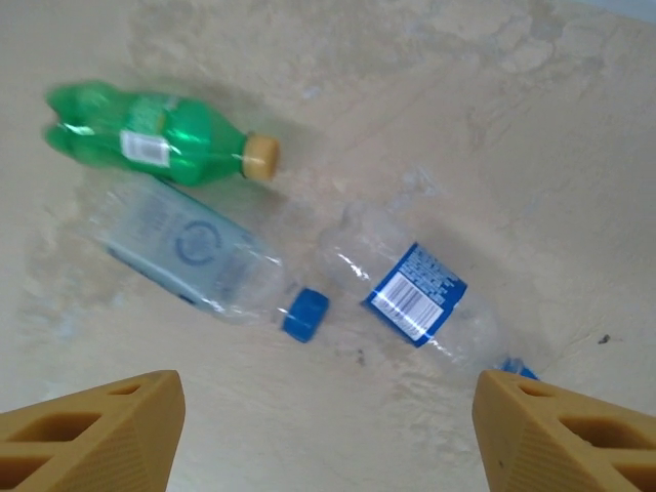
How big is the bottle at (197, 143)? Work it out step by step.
Physical span ≈ 15.4 cm
Endpoints: (58, 115), (277, 159)
Span in pixels = √((277 − 58)² + (159 − 115)²) = 223 px
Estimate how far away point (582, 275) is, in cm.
27.8
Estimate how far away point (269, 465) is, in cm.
26.4
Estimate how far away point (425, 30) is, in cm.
33.0
